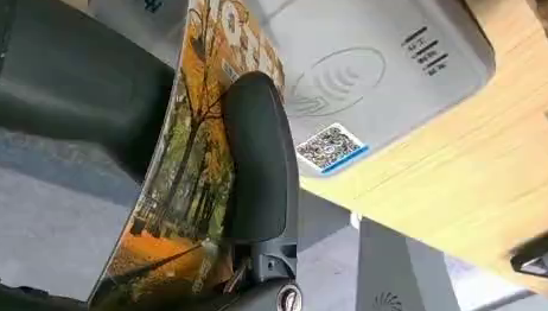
| range to the surface at (262, 146) | 13.0 cm |
| camera proximity the surface at (456, 114) vs the surface at (23, 219) | the surface at (456, 114) |
| camera proximity the surface at (522, 101) vs the surface at (369, 26) | the surface at (369, 26) |
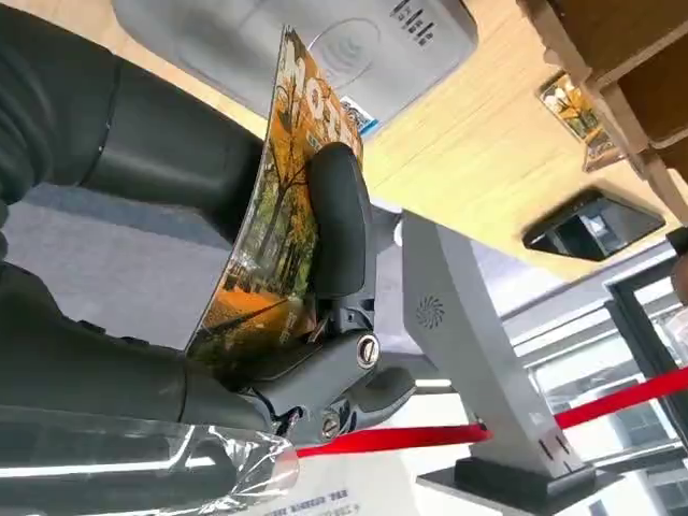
| range to the surface at (332, 85) | 18.5 cm |
| camera proximity the surface at (642, 106) vs the surface at (420, 326) | the surface at (642, 106) |
| camera proximity the surface at (382, 108) vs the surface at (496, 412) | the surface at (382, 108) |
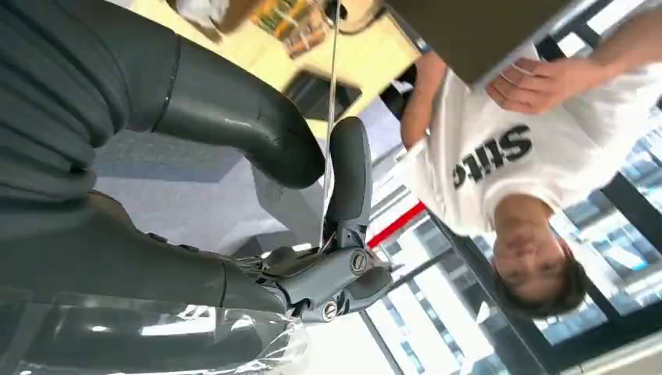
| range to the surface at (300, 76) | 47.3 cm |
| camera proximity the surface at (493, 133) vs the surface at (386, 307) | the surface at (493, 133) |
| camera proximity the surface at (309, 213) vs the surface at (524, 165) | the surface at (524, 165) |
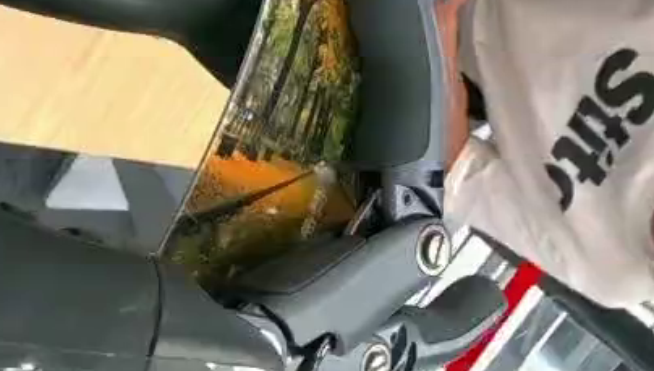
| range to the surface at (172, 65) | 51.2 cm |
| camera proximity the surface at (18, 182) vs the surface at (128, 93) | the surface at (128, 93) |
